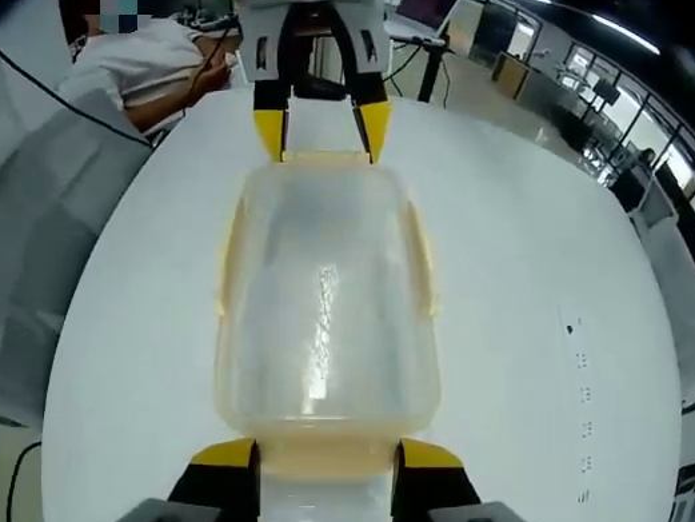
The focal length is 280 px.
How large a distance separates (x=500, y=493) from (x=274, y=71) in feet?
1.203

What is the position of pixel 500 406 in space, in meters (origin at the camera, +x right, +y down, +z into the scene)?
(0.141, 0.122, 0.198)

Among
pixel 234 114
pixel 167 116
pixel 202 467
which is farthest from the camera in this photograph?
pixel 167 116

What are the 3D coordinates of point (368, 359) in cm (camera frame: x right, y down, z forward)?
(1.4, 6.3, 17.2)

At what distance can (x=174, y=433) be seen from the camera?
0.504 feet

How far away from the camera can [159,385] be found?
17.3 cm

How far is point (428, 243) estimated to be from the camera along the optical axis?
287mm

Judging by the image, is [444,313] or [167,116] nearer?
[444,313]

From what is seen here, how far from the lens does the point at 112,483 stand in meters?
0.111

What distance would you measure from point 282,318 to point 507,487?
0.804 ft

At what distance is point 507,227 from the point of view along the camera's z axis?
0.327 m

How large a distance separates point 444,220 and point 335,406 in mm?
240

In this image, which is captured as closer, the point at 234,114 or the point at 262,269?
the point at 262,269

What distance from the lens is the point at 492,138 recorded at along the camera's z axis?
49.0 cm

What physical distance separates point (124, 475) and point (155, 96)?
0.846m

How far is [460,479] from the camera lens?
6.2 cm

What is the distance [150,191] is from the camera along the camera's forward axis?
0.962ft

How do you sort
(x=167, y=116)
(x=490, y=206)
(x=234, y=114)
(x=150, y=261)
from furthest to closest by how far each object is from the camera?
(x=167, y=116)
(x=234, y=114)
(x=490, y=206)
(x=150, y=261)

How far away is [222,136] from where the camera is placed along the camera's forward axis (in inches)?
14.54

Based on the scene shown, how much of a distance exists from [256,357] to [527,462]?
0.258m

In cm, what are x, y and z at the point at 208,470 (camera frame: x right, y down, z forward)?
(-4.4, 6.6, 6.3)

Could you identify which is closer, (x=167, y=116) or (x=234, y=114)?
(x=234, y=114)

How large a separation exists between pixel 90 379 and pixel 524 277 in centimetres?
47.1
